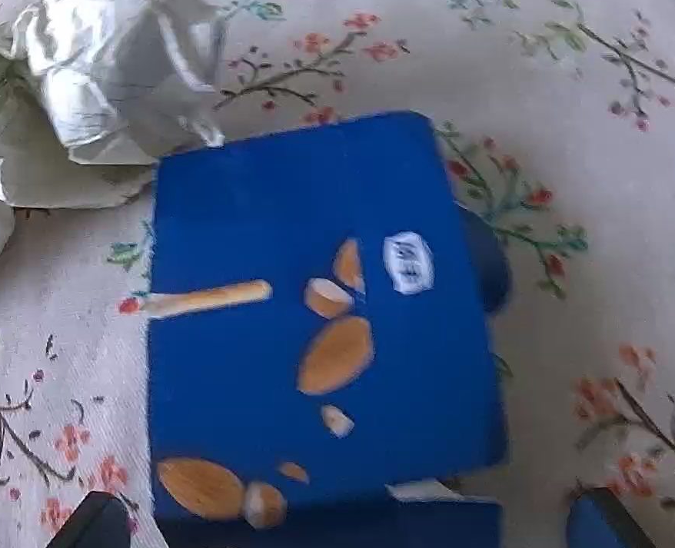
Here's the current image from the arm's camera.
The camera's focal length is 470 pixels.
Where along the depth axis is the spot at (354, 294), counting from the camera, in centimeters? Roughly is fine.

11 cm

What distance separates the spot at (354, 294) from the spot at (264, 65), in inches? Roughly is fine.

4 in

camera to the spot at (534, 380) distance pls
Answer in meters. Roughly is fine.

0.11 m

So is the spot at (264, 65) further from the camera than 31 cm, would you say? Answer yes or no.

No

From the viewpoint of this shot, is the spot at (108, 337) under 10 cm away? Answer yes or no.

No

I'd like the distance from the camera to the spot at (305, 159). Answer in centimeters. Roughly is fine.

12 cm

